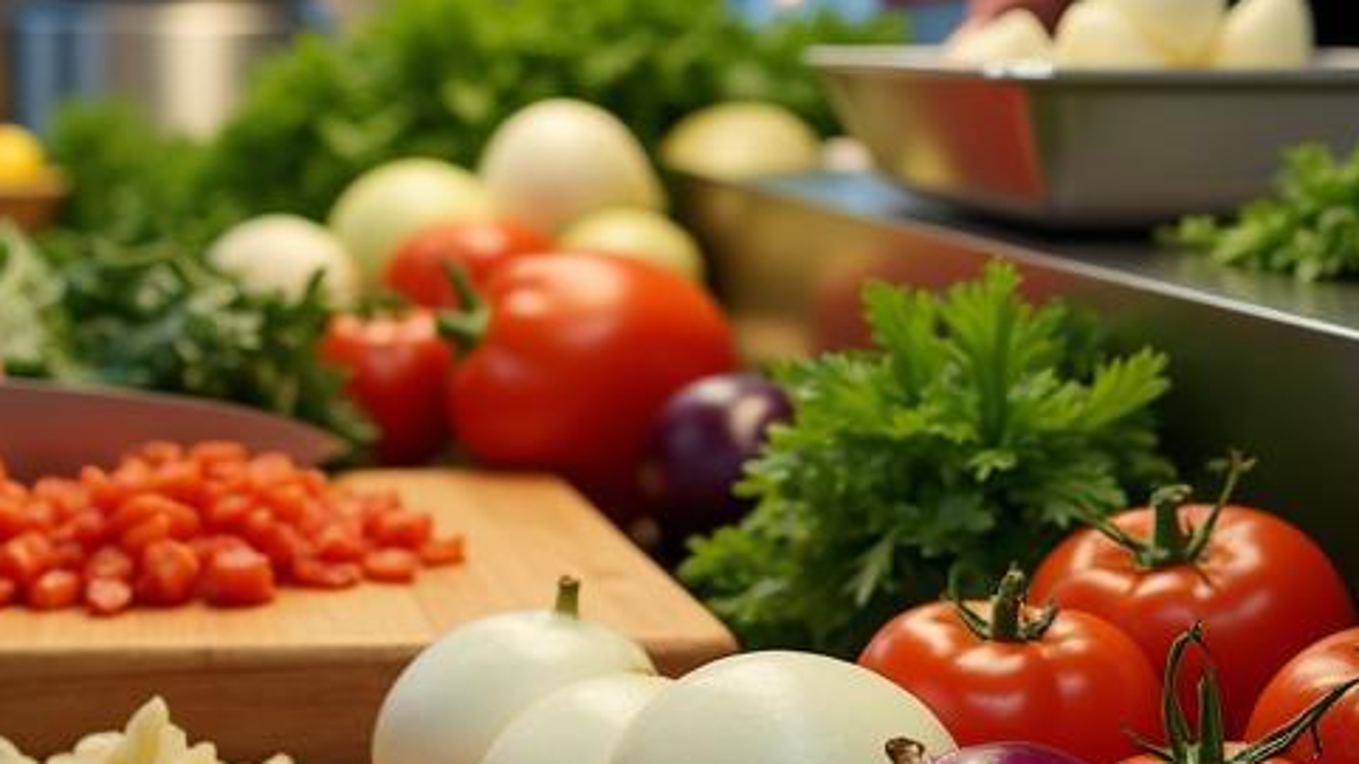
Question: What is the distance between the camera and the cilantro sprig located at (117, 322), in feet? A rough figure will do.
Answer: 4 ft

